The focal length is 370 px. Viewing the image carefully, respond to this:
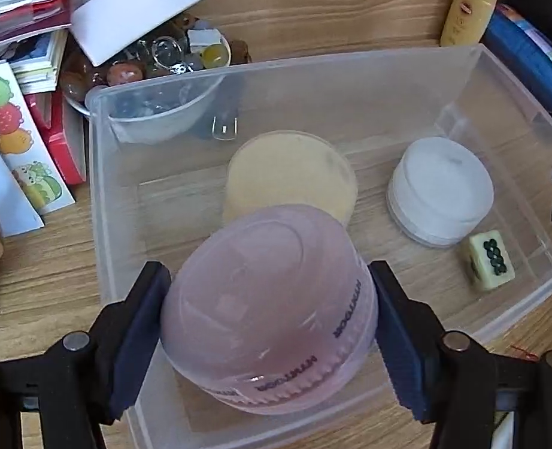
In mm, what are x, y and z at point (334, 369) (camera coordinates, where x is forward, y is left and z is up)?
(80, -13, -34)

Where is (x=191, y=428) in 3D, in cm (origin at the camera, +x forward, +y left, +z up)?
(15.3, 3.9, -9.9)

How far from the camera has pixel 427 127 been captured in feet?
0.87

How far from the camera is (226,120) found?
201 mm

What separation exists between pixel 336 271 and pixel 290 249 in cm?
1.5

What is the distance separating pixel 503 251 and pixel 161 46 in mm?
236

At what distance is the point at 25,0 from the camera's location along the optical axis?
9.6 centimetres

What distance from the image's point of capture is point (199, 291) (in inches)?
3.94

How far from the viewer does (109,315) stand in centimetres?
8.8

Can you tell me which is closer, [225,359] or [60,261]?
[225,359]

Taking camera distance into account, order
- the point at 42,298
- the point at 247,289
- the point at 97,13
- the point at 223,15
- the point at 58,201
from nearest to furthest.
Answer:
1. the point at 247,289
2. the point at 97,13
3. the point at 42,298
4. the point at 58,201
5. the point at 223,15

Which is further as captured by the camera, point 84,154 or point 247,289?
point 84,154

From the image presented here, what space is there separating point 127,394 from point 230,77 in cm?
14.9

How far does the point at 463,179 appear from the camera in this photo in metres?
0.20

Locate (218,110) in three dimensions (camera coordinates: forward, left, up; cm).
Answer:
(19.1, 3.1, 6.2)

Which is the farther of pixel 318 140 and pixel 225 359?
pixel 318 140

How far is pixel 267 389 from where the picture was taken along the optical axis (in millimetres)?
81

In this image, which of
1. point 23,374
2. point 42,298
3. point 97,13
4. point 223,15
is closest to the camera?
point 23,374

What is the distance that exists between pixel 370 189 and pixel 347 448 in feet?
0.51

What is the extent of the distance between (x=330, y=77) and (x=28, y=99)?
159 millimetres

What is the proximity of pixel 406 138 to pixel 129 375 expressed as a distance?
0.799 feet

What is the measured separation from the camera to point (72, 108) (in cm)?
18.6

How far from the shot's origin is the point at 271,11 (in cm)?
26.2
